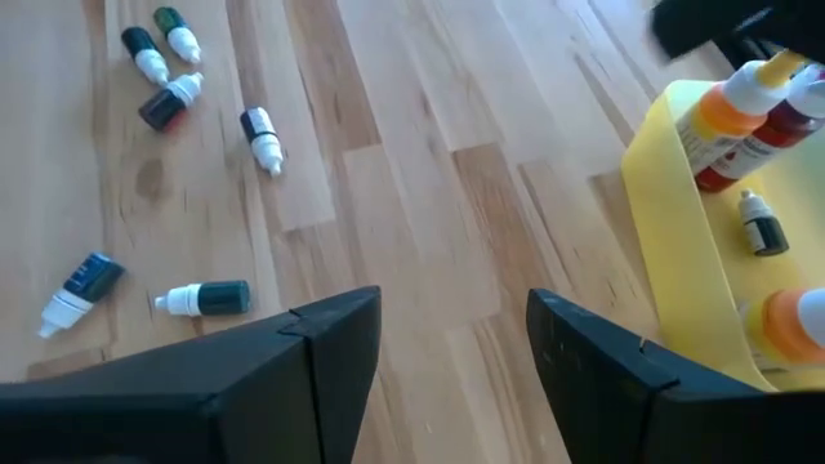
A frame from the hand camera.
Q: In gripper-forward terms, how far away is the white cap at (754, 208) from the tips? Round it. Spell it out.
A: eighteen centimetres
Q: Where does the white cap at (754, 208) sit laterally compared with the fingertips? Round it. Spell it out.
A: right by twenty-two centimetres
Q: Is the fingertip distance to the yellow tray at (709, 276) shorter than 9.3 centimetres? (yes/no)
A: no
